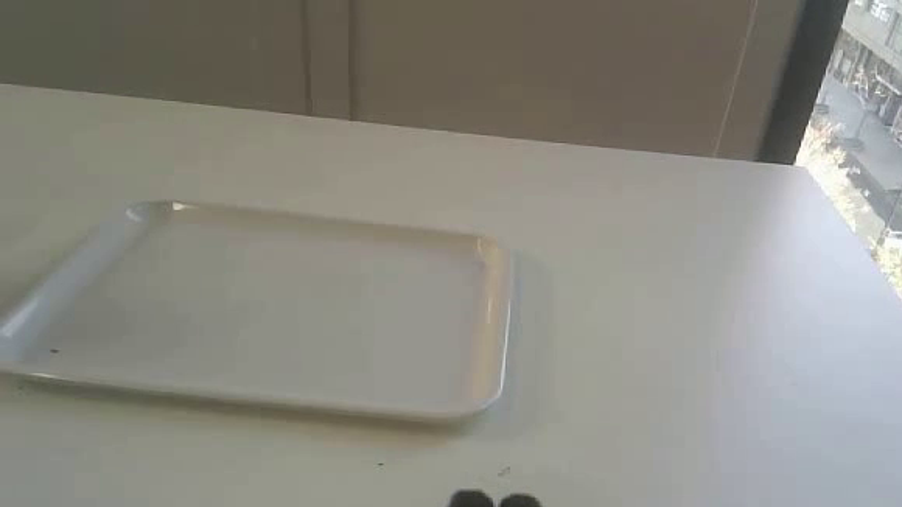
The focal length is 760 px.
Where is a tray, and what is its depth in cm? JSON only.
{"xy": [212, 302], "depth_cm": 45.4}
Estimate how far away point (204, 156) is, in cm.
64.6
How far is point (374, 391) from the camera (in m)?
0.389
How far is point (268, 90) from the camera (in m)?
0.861
